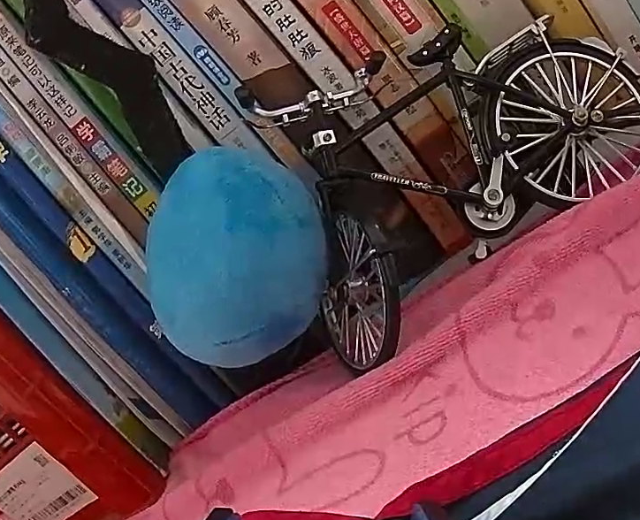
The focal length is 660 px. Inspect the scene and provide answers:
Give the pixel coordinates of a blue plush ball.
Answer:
[234, 267]

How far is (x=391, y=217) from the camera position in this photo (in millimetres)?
249

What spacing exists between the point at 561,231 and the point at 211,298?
0.399 feet

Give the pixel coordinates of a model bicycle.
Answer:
(449, 147)

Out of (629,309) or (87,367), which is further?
(87,367)

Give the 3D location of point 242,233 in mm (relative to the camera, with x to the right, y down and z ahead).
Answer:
(-26, -9, 218)

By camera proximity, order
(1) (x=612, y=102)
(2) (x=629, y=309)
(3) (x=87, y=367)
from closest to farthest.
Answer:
(2) (x=629, y=309)
(1) (x=612, y=102)
(3) (x=87, y=367)

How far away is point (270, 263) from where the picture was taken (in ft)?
0.727

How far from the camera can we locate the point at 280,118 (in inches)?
9.88

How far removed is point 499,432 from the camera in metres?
0.174

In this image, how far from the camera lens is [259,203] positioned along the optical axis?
0.221 meters

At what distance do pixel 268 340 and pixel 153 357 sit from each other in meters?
0.072

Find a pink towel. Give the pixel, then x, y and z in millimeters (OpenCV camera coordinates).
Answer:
(476,368), at (49, 33, 200)

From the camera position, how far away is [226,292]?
0.220 meters

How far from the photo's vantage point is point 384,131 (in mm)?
254

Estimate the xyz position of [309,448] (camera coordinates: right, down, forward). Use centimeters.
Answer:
(-0.4, 6.5, 22.2)

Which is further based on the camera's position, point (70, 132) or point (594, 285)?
point (70, 132)

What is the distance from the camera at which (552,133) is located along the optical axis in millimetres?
231

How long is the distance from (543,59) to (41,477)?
0.936ft

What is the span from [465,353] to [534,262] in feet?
0.133
